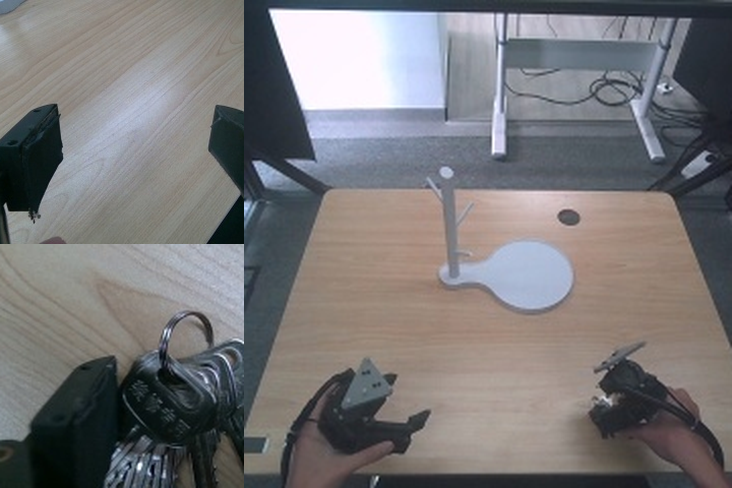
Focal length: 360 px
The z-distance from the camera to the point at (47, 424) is 7 centimetres.
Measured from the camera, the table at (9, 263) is 12 centimetres away.
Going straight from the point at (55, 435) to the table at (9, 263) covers 7 centimetres.
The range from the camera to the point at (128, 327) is 11 centimetres.
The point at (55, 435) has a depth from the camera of 7 centimetres.
